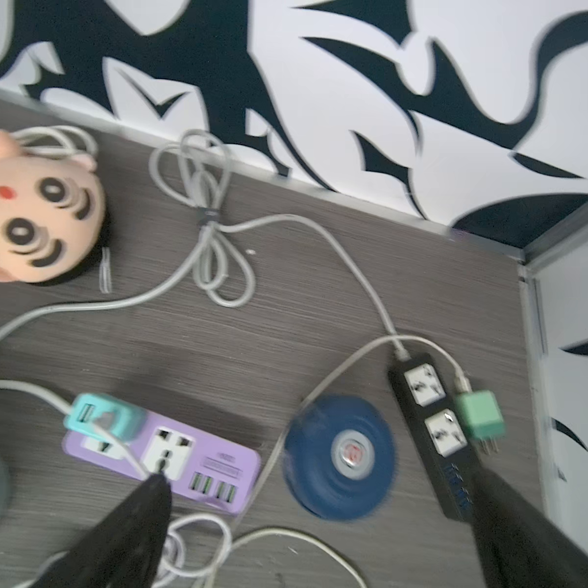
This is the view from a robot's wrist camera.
<question>From end to end, how long is the green adapter, in centimetres? Number only.</question>
<answer>7.1</answer>
<question>the black power strip located at column 432, row 432 or the purple power strip located at column 205, row 458 nearer to camera</question>
<answer>purple power strip</answer>
